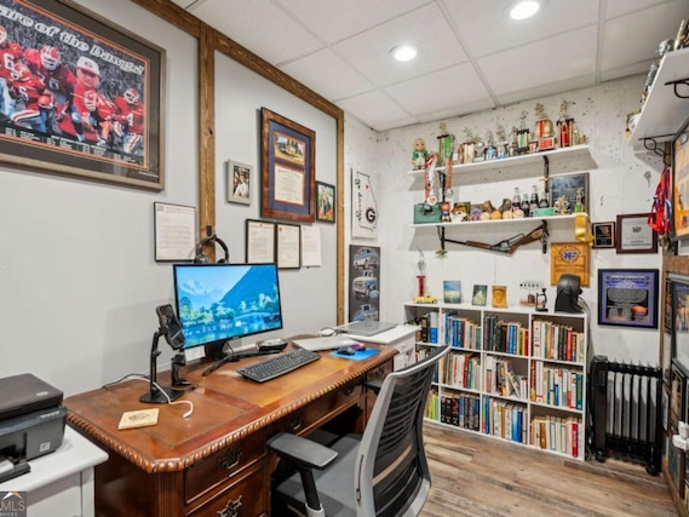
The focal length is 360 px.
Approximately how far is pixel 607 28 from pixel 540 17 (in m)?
0.43

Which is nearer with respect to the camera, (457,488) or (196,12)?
(196,12)

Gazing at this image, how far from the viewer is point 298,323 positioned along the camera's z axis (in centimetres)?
262

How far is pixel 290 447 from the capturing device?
1156 mm

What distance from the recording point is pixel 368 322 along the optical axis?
9.23ft

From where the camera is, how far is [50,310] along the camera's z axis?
4.49 ft

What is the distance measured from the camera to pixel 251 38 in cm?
209

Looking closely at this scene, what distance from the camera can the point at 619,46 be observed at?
2.21 m

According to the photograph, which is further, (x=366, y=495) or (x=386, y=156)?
(x=386, y=156)

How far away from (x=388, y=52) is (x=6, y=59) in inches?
72.6

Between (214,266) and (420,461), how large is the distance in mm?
1215

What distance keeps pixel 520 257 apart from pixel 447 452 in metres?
1.61

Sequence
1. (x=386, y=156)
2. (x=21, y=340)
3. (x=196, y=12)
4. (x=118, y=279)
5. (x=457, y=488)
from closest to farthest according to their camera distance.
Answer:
(x=21, y=340), (x=118, y=279), (x=196, y=12), (x=457, y=488), (x=386, y=156)

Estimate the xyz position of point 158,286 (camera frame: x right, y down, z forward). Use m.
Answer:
(-0.90, 0.13, 1.73)

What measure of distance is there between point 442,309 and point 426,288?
13.0 inches

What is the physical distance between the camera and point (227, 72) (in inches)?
82.2

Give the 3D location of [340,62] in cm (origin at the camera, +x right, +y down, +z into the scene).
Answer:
(-2, -127, 236)

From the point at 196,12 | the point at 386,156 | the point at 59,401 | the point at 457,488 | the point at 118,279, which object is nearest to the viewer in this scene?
the point at 59,401

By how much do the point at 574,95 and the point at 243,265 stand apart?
2779 mm

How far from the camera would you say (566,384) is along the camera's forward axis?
2615 mm

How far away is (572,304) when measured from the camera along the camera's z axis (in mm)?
2600

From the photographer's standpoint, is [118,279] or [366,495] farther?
[118,279]

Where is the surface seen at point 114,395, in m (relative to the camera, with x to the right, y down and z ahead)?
(-0.88, 0.52, 1.37)
